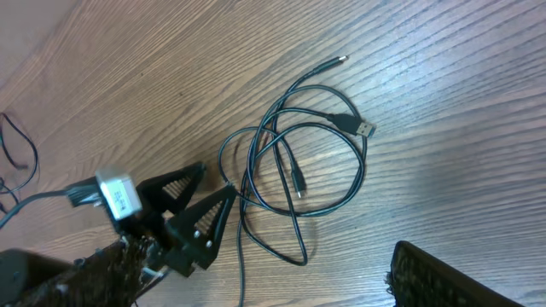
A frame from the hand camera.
Measured from the fingertips, the small plug at <299, 180> is 22.0 cm away.
